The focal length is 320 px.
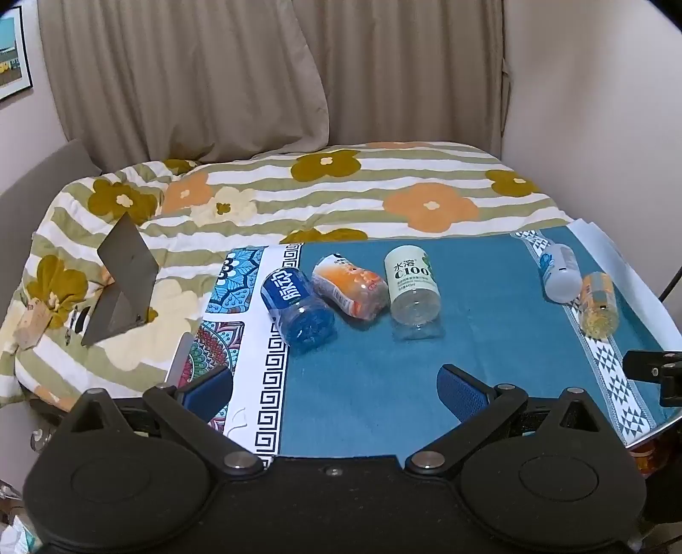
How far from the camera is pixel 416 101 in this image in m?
1.285

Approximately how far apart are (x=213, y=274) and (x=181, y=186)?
675mm

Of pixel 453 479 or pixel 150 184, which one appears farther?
pixel 150 184

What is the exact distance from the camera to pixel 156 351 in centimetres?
63.1

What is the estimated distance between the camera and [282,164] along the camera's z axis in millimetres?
1187

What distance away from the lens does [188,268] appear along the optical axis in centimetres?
82.6

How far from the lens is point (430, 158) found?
1146mm

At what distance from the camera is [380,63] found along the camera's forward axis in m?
1.155

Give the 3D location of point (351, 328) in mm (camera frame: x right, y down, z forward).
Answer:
(21, 40, 395)

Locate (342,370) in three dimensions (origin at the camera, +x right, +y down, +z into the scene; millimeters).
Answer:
(9, 84, 355)

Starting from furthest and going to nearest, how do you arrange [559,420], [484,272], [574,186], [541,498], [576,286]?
[574,186] > [484,272] > [576,286] > [559,420] > [541,498]

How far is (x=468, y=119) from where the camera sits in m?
1.337

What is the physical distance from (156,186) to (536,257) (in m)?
1.430

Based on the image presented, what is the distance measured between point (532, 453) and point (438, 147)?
145.1cm

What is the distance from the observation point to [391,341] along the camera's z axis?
1.233 feet

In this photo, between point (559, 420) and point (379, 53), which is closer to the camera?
point (559, 420)

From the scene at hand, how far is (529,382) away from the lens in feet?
1.022

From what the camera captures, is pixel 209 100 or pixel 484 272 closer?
pixel 484 272

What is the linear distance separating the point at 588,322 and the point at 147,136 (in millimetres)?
1774

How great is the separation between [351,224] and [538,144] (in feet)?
3.117

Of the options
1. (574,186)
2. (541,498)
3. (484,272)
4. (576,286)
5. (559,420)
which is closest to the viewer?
(541,498)

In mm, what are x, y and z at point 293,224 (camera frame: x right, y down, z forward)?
(-123, -214, 929)

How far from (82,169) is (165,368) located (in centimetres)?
128.6
